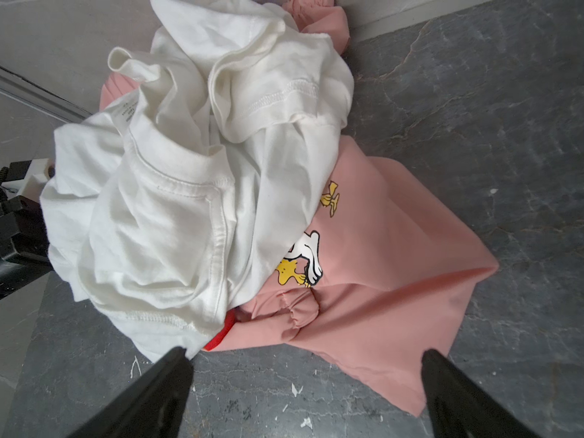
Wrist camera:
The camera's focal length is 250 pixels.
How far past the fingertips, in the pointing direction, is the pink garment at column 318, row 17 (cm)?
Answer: 23.3 centimeters.
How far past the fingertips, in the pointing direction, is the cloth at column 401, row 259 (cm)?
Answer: 5.7 centimeters.
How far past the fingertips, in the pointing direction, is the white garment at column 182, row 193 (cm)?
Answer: 8.7 centimeters.
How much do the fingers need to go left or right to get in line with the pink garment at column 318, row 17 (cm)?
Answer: Right by 1.5 centimeters.
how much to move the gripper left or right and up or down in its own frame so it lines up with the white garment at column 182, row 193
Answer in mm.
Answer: Left by 78 millimeters / up by 29 millimeters.
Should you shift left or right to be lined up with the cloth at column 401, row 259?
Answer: Right.
